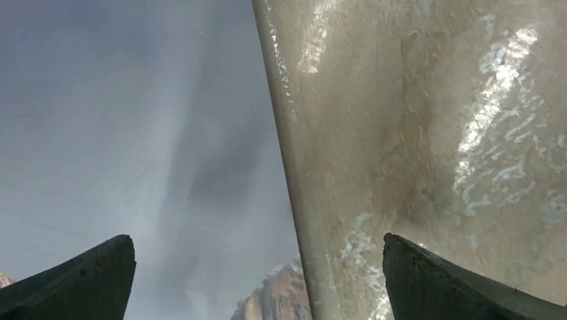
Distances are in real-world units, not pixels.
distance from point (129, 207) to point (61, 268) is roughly 8 centimeters
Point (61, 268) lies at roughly 10 centimeters from the camera.
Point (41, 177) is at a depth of 18 centimeters.
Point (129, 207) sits 18 centimeters from the camera.
